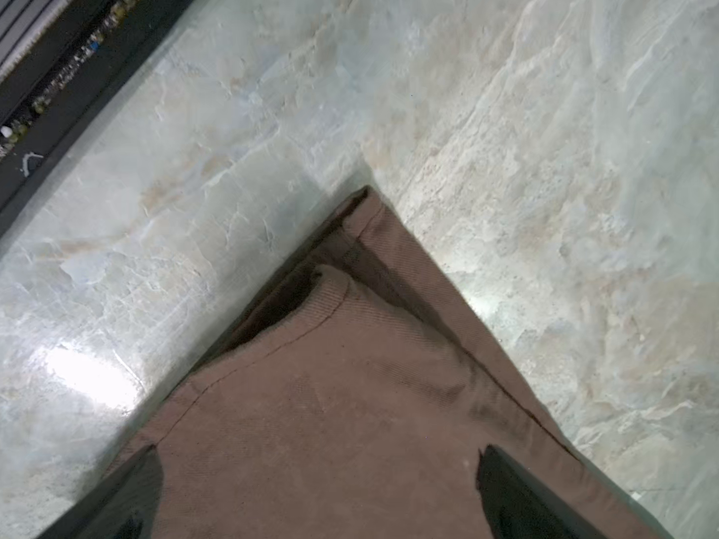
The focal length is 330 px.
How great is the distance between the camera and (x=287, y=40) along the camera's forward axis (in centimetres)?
14.9

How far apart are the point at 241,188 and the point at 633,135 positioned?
0.275 m

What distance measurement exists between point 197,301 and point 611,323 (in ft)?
1.058

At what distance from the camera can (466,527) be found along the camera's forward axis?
0.285m

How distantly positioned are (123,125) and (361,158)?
0.363ft

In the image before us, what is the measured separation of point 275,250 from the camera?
6.60 inches

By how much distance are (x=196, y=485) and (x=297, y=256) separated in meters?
0.132

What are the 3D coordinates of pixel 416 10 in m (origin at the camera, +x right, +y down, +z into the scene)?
(0.027, -0.122, 0.172)

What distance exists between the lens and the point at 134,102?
0.421ft

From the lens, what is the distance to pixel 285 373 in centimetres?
17.8

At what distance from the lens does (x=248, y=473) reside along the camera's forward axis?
7.35 inches

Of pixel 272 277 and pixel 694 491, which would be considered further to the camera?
pixel 694 491

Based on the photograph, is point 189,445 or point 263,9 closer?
point 263,9

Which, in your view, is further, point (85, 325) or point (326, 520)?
point (326, 520)

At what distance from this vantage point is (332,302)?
0.143 metres

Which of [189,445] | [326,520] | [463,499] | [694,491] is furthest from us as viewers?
[694,491]

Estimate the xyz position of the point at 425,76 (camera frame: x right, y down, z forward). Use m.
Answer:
(0.034, -0.096, 0.182)

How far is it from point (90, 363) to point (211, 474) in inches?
3.39

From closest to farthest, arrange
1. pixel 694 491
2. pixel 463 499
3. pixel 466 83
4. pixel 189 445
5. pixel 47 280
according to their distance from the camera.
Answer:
pixel 47 280
pixel 189 445
pixel 466 83
pixel 463 499
pixel 694 491

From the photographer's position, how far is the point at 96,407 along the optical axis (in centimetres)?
14.6

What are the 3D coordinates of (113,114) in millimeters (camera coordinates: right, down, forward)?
(-102, -60, 126)

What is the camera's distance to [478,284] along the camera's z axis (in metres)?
0.231

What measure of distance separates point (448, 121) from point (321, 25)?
0.083 metres
